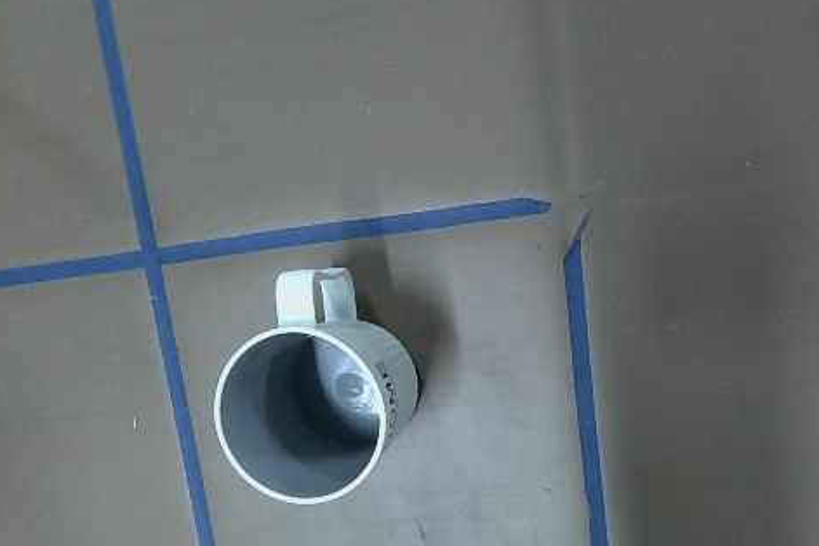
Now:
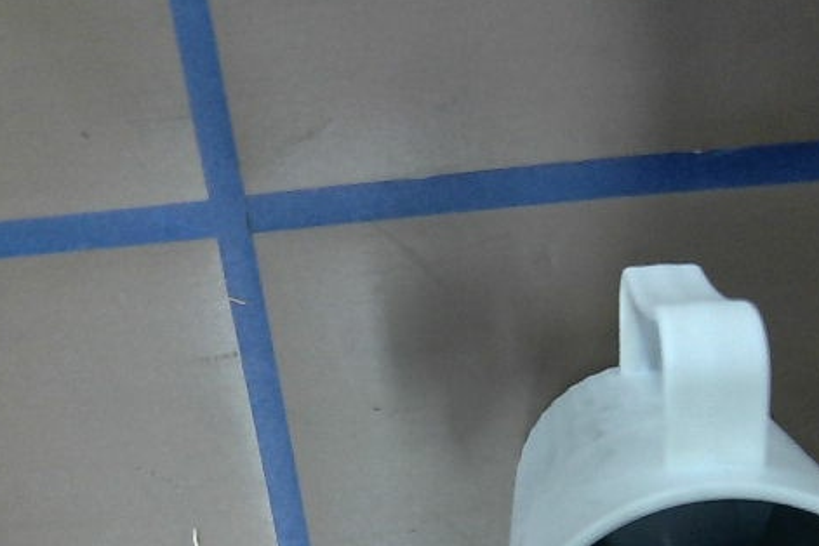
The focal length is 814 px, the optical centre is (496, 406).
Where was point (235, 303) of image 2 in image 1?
[153, 299]
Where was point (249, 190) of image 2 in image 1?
[159, 245]
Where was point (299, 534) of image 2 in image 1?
[187, 419]
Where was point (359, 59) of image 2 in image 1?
[206, 185]
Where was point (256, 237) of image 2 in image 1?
[162, 266]
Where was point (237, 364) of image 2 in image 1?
[154, 329]
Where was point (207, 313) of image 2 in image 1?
[140, 304]
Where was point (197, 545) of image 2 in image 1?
[135, 425]
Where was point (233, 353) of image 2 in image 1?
[152, 323]
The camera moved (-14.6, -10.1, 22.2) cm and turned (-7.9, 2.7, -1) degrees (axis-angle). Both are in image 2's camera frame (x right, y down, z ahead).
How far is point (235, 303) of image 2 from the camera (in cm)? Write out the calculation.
In image 1: (153, 299)
Lens distortion: small
With the camera's turn undone = (153, 299) rotated by (7.9, -2.7, 1) degrees = (99, 172)
Shift in x = 99 − 235 = -136 px
Pixels from centre = 99 − 496 = -397 px
Depth = (focal length × move right − pixels from centre × move ahead) / shift = (814 × (-14.6) − (-397) × 22.2) / (-136) = (-11884.4 − (-8813.4)) / (-136) = -3071 / (-136) = 22.6 cm
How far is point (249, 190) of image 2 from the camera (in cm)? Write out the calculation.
In image 1: (159, 245)
Lens distortion: small
With the camera's turn undone = (159, 245) rotated by (7.9, -2.7, 1) degrees = (103, 113)
Shift in x = 103 − 249 = -146 px
Pixels from centre = 103 − 496 = -393 px
Depth = (focal length × move right − pixels from centre × move ahead) / shift = (814 × (-14.6) − (-393) × 22.2) / (-146) = (-11884.4 − (-8724.6)) / (-146) = -3159.8 / (-146) = 21.6 cm
